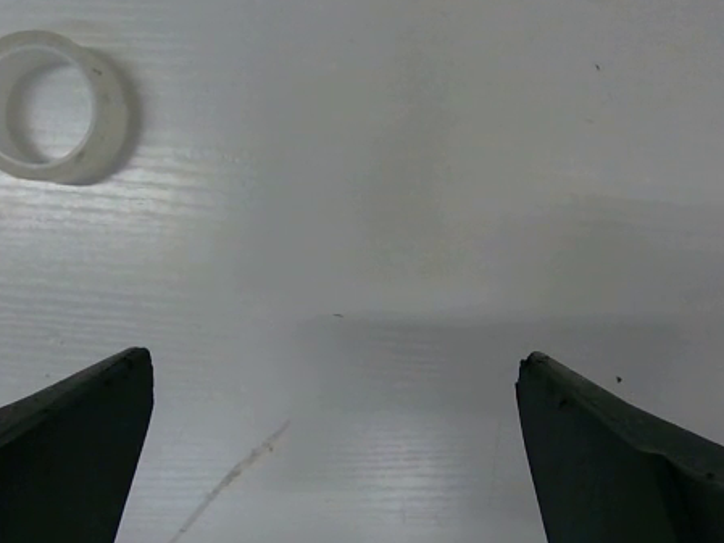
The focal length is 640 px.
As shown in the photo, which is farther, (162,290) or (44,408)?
(162,290)

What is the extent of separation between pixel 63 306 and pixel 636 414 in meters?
0.206

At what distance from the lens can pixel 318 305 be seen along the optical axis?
24.0 centimetres

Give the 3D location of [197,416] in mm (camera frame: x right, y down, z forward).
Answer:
(-63, 56, 242)

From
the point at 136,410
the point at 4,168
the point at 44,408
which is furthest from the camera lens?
the point at 4,168

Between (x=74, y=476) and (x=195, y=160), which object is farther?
(x=195, y=160)

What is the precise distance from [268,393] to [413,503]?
72mm

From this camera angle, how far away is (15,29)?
0.747 ft

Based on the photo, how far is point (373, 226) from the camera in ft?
0.783

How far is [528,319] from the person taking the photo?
0.244 m

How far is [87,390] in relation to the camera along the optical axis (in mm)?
114

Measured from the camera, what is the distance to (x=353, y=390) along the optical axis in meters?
0.244

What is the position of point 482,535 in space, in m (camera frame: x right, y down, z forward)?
(0.048, 0.106, 0.251)

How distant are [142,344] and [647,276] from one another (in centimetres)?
19.5

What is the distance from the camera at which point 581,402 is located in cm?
10.8

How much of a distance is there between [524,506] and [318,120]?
171 millimetres

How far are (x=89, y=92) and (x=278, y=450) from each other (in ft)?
0.482

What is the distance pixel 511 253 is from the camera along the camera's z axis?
242 millimetres

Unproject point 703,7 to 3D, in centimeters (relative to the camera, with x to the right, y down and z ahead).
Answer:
(12.8, -9.9, 23.7)

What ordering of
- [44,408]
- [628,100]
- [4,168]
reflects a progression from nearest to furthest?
1. [44,408]
2. [4,168]
3. [628,100]

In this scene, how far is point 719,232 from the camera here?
0.244 meters

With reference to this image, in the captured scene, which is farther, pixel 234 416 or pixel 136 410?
pixel 234 416

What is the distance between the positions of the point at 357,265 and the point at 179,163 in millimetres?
76
